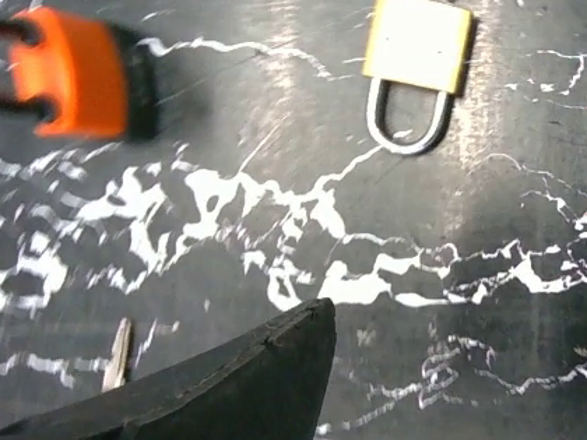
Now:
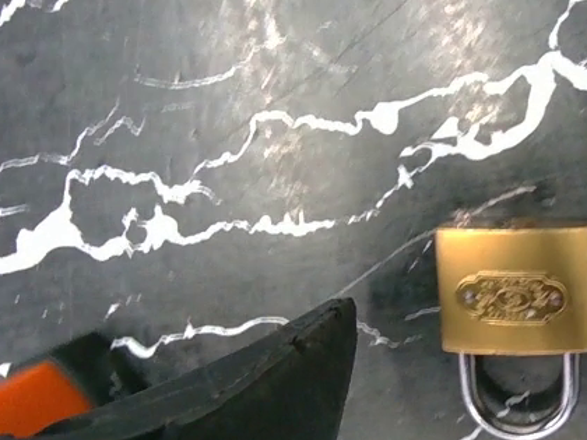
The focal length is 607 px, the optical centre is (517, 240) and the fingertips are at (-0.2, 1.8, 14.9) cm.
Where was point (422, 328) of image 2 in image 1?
[352, 69]
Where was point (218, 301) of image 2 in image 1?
[224, 24]
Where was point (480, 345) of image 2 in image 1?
[386, 71]
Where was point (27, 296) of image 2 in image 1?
out of view
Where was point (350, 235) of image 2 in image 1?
out of view
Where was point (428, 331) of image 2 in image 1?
[355, 72]
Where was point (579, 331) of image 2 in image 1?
[451, 78]
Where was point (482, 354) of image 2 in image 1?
[389, 80]
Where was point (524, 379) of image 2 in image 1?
[412, 112]
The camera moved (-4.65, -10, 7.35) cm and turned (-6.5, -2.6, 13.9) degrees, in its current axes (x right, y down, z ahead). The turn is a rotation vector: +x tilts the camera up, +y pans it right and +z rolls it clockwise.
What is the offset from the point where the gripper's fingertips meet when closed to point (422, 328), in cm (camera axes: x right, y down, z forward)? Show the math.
Match in image 1: (352, 69)
Lens distortion: small
Corrected for the turn = (352, 69) rotated by (6.5, 2.6, -13.9) degrees = (330, 39)
Shift in y = 39 − 328 = -289 px
Pixels from centre = 39 − 240 = -201 px
Depth = (focal length × move down − pixels from centre × move ahead) / shift = (607 × (-10) − (-201) × 7.35) / (-289) = (-6070 − (-1477.35)) / (-289) = -4592.65 / (-289) = 15.9 cm
Right of the camera = (x − centre x) × depth / focal length = (422 − 517) × 15.9 / 607 = -2.5 cm
Down from the camera = (y − centre y) × depth / focal length = (328 − 240) × 15.9 / 607 = 2.3 cm
Offset = (right, down, depth) − fingertips = (-2.5, 2.3, 15.9) − (-0.2, 1.8, 14.9) = (-2.3, 0.5, 1.0) cm
If I closed now, would that point be between the fingertips? maybe
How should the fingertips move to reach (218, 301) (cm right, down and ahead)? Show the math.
Match in image 1: (224, 24)
Lens distortion: small
Corrected for the turn = (224, 24) rotated by (6.5, 2.6, -13.9) degrees = (194, 26)
Shift in y = 26 − 301 = -275 px
Pixels from centre = 26 − 240 = -214 px
Depth = (focal length × move down − pixels from centre × move ahead) / shift = (607 × (-10) − (-214) × 7.35) / (-275) = (-6070 − (-1572.9)) / (-275) = -4497.1 / (-275) = 16.4 cm
Right of the camera = (x − centre x) × depth / focal length = (218 − 517) × 16.4 / 607 = -8.1 cm
Down from the camera = (y − centre y) × depth / focal length = (301 − 240) × 16.4 / 607 = 1.6 cm
Offset = (right, down, depth) − fingertips = (-8.1, 1.6, 16.4) − (-0.2, 1.8, 14.9) = (-7.9, -0.2, 1.5) cm
If I closed now, would that point be between the fingertips? no
